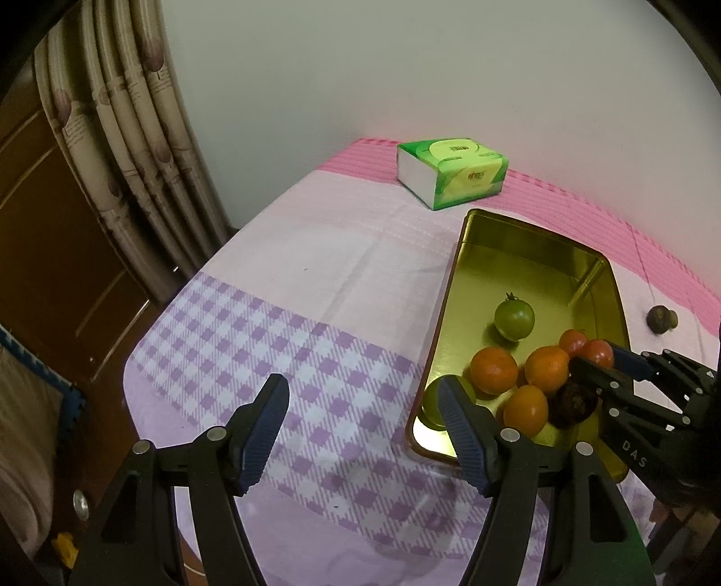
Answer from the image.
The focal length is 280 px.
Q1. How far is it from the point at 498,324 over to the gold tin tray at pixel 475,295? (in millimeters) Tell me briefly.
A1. ~45 millimetres

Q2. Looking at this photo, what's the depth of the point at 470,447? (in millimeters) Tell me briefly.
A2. Looks like 75 millimetres.

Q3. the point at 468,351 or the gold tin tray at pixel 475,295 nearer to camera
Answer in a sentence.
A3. The closer one is the point at 468,351.

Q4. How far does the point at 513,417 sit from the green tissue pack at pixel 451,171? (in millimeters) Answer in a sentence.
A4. My estimate is 270 millimetres.

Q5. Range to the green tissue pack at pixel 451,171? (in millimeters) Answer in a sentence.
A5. It's about 292 millimetres away.

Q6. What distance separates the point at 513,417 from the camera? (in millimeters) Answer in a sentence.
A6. The depth is 160 millimetres.

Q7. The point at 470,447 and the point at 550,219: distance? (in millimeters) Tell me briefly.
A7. Looks like 381 millimetres.

